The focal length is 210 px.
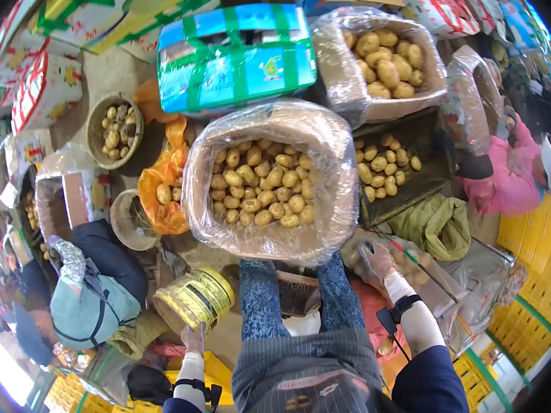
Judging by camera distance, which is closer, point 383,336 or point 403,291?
point 403,291

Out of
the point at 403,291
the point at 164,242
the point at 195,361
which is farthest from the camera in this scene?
the point at 164,242

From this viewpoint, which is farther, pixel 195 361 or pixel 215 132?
pixel 215 132

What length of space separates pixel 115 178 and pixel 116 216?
277mm

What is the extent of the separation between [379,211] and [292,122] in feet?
1.870

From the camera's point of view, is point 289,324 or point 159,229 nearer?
point 159,229

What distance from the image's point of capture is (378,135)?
87.7 centimetres

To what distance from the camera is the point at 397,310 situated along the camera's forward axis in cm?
36.4

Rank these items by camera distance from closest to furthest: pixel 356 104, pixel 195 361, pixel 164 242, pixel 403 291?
pixel 403 291, pixel 195 361, pixel 356 104, pixel 164 242

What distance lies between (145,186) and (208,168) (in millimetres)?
294

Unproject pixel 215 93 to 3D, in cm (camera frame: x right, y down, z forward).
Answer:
(-16.6, -31.7, 51.8)

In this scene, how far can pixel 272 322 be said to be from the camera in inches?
22.54

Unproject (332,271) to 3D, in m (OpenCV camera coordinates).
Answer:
(0.221, 0.254, 0.775)

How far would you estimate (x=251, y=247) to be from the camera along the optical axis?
0.689 metres

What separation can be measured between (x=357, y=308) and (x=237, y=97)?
0.732m

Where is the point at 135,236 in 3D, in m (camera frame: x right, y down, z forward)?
(-0.608, 0.138, 0.771)

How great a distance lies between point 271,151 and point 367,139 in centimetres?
46.5

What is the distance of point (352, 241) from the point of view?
103.0cm

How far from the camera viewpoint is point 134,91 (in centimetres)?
74.4

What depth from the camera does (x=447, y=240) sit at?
0.739 m

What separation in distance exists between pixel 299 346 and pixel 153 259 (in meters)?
0.876

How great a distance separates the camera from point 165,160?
79.9 centimetres

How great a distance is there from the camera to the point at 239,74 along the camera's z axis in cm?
50.3
